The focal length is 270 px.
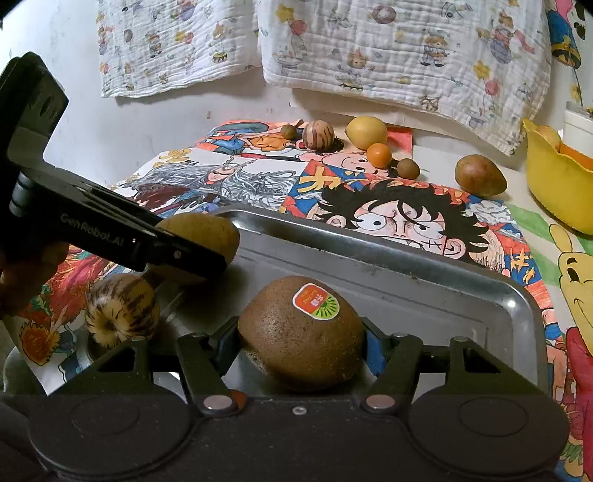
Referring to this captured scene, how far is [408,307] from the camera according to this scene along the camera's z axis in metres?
0.18

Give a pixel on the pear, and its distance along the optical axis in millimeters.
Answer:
[207,232], 186 millimeters

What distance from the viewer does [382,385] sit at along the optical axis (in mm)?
63

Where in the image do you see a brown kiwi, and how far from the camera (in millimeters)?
[300, 334], 107 millimeters

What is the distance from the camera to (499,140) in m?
0.33

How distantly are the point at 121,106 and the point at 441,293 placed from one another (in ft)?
2.73

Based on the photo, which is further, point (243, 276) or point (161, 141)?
point (161, 141)

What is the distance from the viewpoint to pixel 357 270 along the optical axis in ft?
0.69

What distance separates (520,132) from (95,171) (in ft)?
3.98

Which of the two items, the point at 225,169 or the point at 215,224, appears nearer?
the point at 215,224

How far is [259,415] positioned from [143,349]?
4.8 cm

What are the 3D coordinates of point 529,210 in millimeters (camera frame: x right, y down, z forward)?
(311, -62, 276)

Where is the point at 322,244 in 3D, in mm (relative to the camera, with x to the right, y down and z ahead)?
(18, -9, 229)

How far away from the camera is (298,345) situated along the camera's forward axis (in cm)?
10.5

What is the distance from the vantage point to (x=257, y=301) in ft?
0.40

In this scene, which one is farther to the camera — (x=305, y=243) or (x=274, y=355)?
(x=305, y=243)

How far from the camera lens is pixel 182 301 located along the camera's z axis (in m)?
0.19

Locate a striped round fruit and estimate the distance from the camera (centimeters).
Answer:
(122, 312), 13.4 centimeters

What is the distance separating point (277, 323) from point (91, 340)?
14.8 cm

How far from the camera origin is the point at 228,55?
38.1cm
